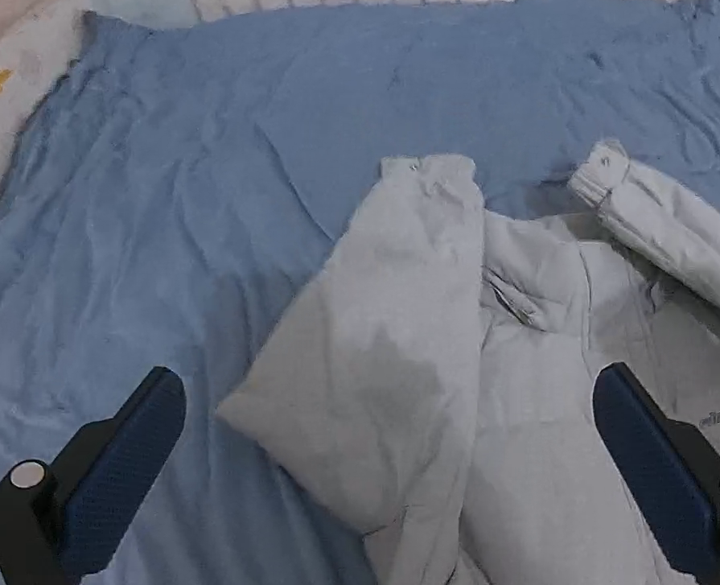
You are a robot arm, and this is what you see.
### The spot at (61, 376) and the spot at (117, 206): which one is nearer to the camera?
spot at (61, 376)

### How much more distant than the spot at (346, 391) is the spot at (159, 6) in inches? A rough figure will do. Just the number.
26

### Distance between the spot at (117, 206) and the spot at (159, 6) please
Measure in inches. A rough figure will do. Just the number.
27

### Estimate the camera's range to the spot at (303, 521). Measure in inches. A rough figure will do. Just the number.
15

### I want to know how far the spot at (61, 376) is from the spot at (303, 521). Measure in inches. A rough figure will do. Just the number.
14

